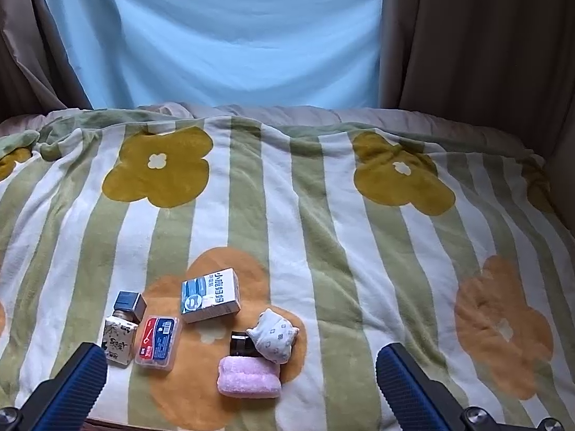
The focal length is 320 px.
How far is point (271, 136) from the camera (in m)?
0.695
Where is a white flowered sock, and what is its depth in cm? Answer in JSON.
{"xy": [272, 336], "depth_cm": 38.4}
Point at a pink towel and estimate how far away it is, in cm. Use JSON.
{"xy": [243, 376], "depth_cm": 37.6}
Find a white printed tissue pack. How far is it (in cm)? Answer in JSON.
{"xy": [208, 296], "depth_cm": 44.6}
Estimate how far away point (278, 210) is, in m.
0.574
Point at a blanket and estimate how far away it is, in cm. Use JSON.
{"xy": [374, 237], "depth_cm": 51.7}
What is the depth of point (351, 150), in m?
0.648
